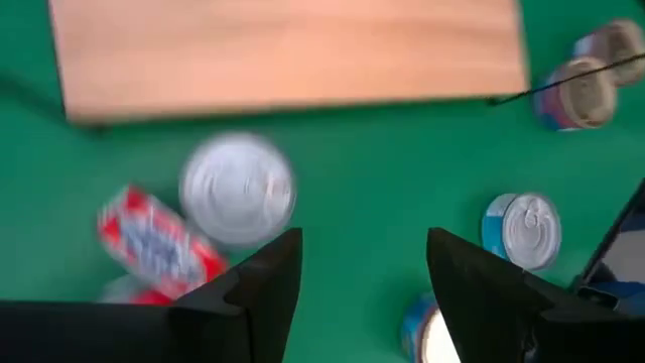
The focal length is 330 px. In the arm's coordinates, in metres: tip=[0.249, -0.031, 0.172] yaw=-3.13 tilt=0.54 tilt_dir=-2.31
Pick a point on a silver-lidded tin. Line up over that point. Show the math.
Silver-lidded tin: at (237, 190)
Where the gripper would land: (264, 215)
Gap right in the image ≈ -0.021 m
Gap up in the image ≈ 0.019 m
Image right, in the arm's axes = (cos(yaw), sin(yaw)) = (cos(-3.13), sin(-3.13)) = (-1.000, -0.012)
Image up, in the arm's axes = (-sin(yaw), cos(yaw)) = (0.012, -1.000)
Move = gap right · image right + gap up · image up = -0.021 · (-1.000, -0.012) + 0.019 · (0.012, -1.000) = (0.021, -0.019) m
Goal = tip + move = (0.249, -0.031) + (0.021, -0.019) = (0.270, -0.050) m
Distance to move = √(0.021² + (-0.019)²) = 0.028 m
Lined up already (within 0.02 m)? 0.028 ≥ 0.02, so no
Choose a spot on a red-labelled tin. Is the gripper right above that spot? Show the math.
Red-labelled tin: at (156, 242)
Where the gripper would land: (264, 215)
Gap right in the image ≈ -0.072 m
Gap up in the image ≈ -0.012 m
Image right, in the arm's axes = (cos(yaw), sin(yaw)) = (cos(-3.13), sin(-3.13)) = (-1.000, -0.012)
Image up, in the arm's axes = (-sin(yaw), cos(yaw)) = (0.012, -1.000)
Move = gap right · image right + gap up · image up = -0.072 · (-1.000, -0.012) + (-0.012) · (0.012, -1.000) = (0.072, 0.013) m
Goal = tip + move = (0.249, -0.031) + (0.072, 0.013) = (0.321, -0.018) m
Distance to move = √(0.072² + 0.013²) = 0.073 m
Lined up (within 0.02 m)? 0.073 ≥ 0.02, so no
